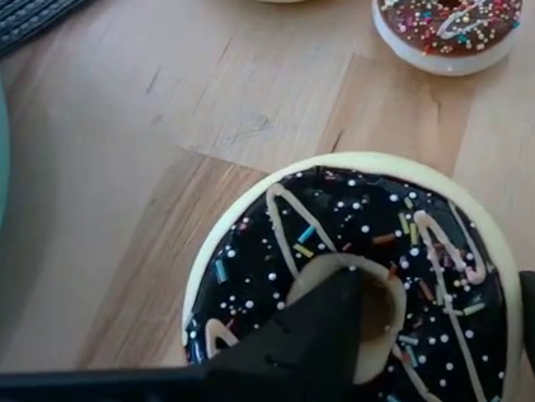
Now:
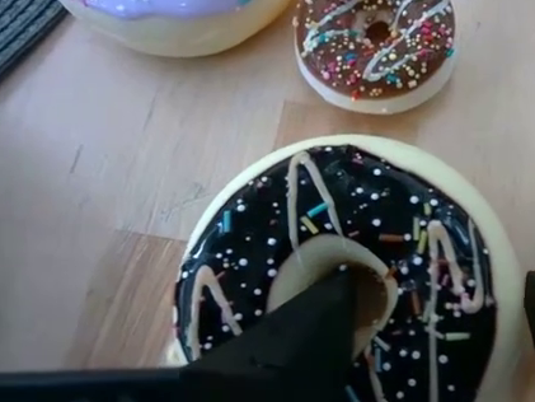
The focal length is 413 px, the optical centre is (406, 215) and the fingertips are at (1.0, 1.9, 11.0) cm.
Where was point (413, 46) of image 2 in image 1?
[485, 13]
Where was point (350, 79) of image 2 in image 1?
[424, 34]
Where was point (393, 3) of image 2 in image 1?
out of view
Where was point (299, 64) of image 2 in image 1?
[375, 19]
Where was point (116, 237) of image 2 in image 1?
[182, 155]
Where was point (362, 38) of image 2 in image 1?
[437, 2]
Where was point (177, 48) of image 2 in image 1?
out of view
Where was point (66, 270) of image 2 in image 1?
[131, 181]
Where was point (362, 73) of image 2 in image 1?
[437, 30]
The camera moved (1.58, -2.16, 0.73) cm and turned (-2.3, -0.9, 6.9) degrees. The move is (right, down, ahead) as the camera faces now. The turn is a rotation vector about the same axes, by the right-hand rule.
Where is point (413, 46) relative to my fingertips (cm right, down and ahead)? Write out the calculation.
Same point in image 1: (485, 13)
Lens distortion: small
Corrected for the turn = (485, 13) rotated by (2.3, 0.9, -6.9) degrees = (467, -17)
Parallax in y = -17 - 46 = -63 px
Pixels from centre = -17 - 215 = -232 px
Depth = (focal length * move down - pixels from centre * move ahead) / parallax = (413 * (-2.16) - (-232) * 0.73) / (-63) = (-892.08 - (-169.36)) / (-63) = -722.72 / (-63) = 11.5 cm
Right of the camera = (x - centre x) * depth / focal length = (413 - 406) * 11.5 / 413 = 0.2 cm
Down from the camera = (y - centre y) * depth / focal length = (46 - 215) * 11.5 / 413 = -4.7 cm
Offset = (right, down, depth) - fingertips = (0.2, -4.7, 11.5) - (1.0, 1.9, 11.0) = (-0.8, -6.6, 0.5) cm
Would the fingertips close on that exact spot? no
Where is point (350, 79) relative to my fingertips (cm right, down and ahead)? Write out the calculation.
Same point in image 1: (424, 34)
Lens distortion: small
Corrected for the turn = (424, 34) rotated by (2.3, 0.9, -6.9) degrees = (408, 13)
Parallax in y = 13 - 79 = -66 px
Pixels from centre = 13 - 215 = -202 px
Depth = (focal length * move down - pixels from centre * move ahead) / parallax = (413 * (-2.16) - (-202) * 0.73) / (-66) = (-892.08 - (-147.46)) / (-66) = -744.62 / (-66) = 11.3 cm
Right of the camera = (x - centre x) * depth / focal length = (350 - 406) * 11.3 / 413 = -1.5 cm
Down from the camera = (y - centre y) * depth / focal length = (79 - 215) * 11.3 / 413 = -3.7 cm
Offset = (right, down, depth) - fingertips = (-1.5, -3.7, 11.3) - (1.0, 1.9, 11.0) = (-2.5, -5.6, 0.3) cm
Would the fingertips close on that exact spot? no
